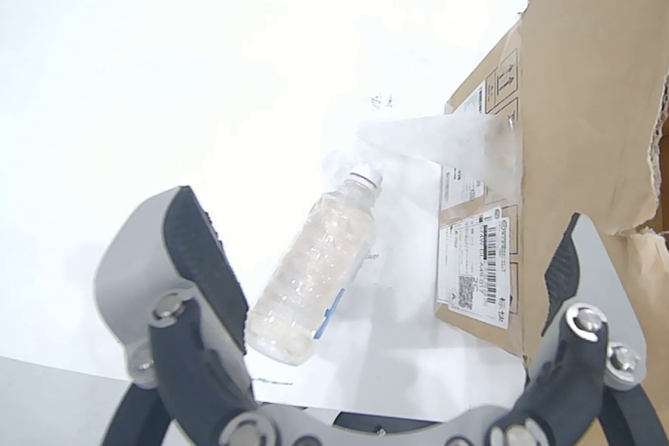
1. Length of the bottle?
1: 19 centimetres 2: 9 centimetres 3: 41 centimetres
1
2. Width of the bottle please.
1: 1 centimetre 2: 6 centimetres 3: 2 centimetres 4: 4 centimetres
2
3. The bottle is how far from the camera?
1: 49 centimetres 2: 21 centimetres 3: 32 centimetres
3
